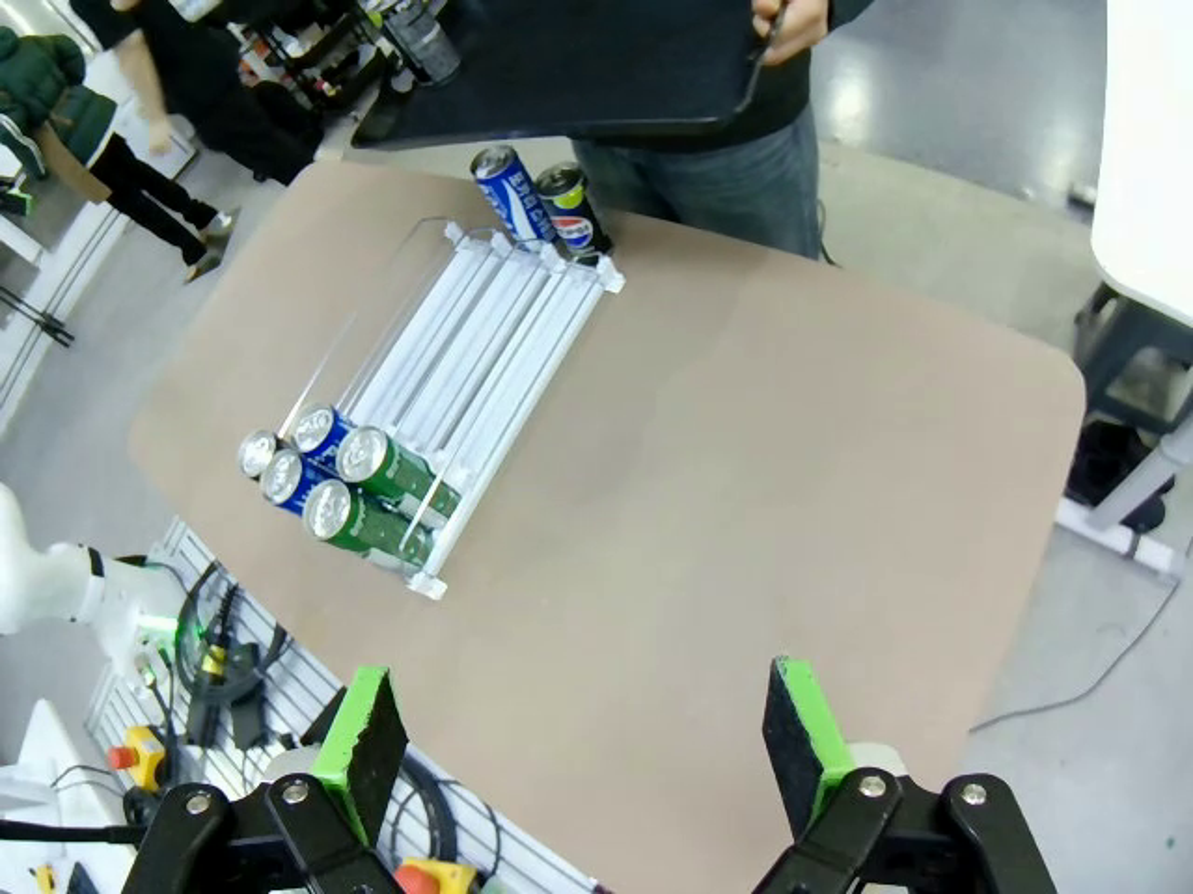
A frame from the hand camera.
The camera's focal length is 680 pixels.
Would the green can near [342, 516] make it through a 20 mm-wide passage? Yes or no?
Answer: No.
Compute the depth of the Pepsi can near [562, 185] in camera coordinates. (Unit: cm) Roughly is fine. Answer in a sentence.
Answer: Relative to the camera, the Pepsi can near [562, 185] sits at a depth of 63 cm.
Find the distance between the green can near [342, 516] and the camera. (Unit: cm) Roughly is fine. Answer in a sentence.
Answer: The camera is separated from the green can near [342, 516] by 53 cm.
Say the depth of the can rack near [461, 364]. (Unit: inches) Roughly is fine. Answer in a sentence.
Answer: The can rack near [461, 364] sits 28 in from the camera.
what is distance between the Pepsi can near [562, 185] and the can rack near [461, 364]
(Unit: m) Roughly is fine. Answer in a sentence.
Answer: Measured in 3D, the distance from the Pepsi can near [562, 185] to the can rack near [461, 364] is 0.22 m.
